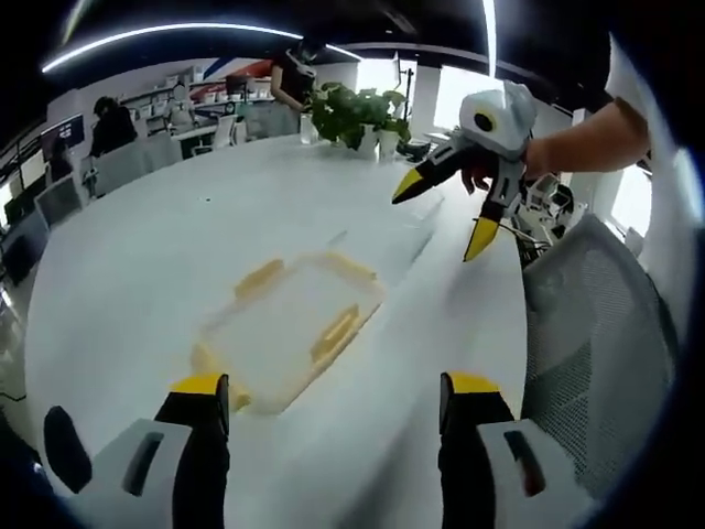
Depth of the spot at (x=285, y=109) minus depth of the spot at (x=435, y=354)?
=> Approx. 42.4 inches
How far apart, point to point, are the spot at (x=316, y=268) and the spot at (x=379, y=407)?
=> Approx. 6.7 inches
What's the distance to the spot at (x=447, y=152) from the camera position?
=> Approx. 9.3 inches
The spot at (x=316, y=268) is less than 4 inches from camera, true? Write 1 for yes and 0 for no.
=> 0
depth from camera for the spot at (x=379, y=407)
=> Approx. 6.1 inches
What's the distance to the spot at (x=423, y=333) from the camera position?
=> Approx. 8.4 inches
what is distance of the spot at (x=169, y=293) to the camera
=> Approx. 8.5 inches
